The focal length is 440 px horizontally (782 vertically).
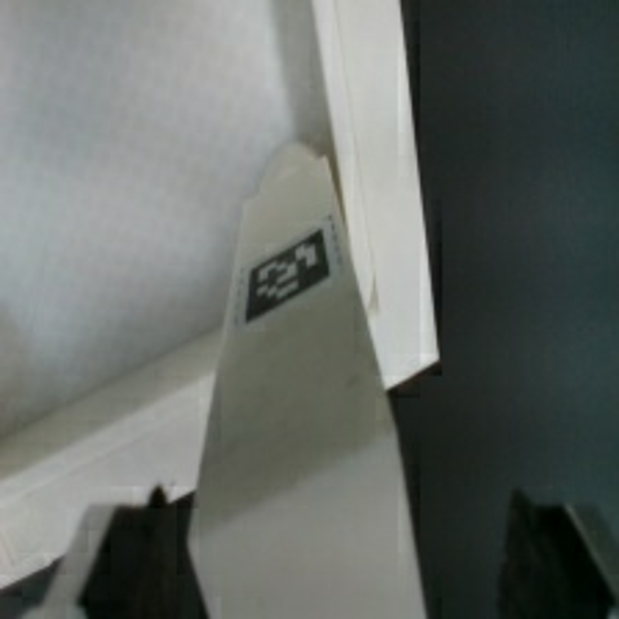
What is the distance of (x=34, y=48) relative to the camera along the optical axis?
0.168 meters

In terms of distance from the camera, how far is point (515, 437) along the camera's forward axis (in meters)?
0.224

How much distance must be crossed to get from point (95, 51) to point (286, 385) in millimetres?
136

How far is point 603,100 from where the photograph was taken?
0.188 metres

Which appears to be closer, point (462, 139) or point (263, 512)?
point (263, 512)

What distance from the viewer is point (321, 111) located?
179 mm

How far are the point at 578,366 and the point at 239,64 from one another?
18.2cm

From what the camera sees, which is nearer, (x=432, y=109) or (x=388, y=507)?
(x=388, y=507)

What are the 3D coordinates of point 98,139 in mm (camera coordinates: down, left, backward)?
(-37, 87, -177)

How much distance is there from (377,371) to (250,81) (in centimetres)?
12.3

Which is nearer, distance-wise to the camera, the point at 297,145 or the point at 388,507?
the point at 388,507

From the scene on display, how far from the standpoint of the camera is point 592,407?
0.224 metres

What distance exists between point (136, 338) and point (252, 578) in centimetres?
14.9

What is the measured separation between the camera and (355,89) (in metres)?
0.152

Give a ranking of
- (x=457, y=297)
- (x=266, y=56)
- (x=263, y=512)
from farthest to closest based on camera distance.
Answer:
(x=457, y=297) → (x=266, y=56) → (x=263, y=512)

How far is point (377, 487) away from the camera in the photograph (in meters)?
0.064

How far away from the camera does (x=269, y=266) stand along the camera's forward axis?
116 millimetres

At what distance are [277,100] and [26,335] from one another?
0.125 m

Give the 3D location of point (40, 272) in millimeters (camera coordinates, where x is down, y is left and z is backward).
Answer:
(-8, 117, -187)

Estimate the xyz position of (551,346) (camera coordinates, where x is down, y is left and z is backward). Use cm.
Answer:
(1.2, -11.6, -21.4)

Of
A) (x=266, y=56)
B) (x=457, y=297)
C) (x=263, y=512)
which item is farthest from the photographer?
(x=457, y=297)

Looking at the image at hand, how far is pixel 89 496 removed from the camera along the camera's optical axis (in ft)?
0.599

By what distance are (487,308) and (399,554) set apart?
15.7 cm
